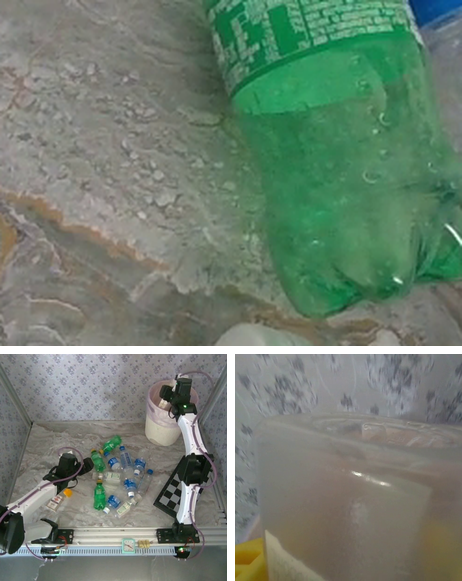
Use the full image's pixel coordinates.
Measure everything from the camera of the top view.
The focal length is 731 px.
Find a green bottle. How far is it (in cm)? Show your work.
Position in the image: (329, 106)
Edges: (228, 88), (414, 25)
Size in the image = √((414 − 228)² + (88 − 25)²) = 196 px
Real size ≈ 5.7 cm
Distance from the camera = focal length × real size / size in the image = 731 × 5.7 / 196 = 21.3 cm
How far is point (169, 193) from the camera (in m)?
0.22
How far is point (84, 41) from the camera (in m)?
0.22
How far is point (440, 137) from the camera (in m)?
0.20
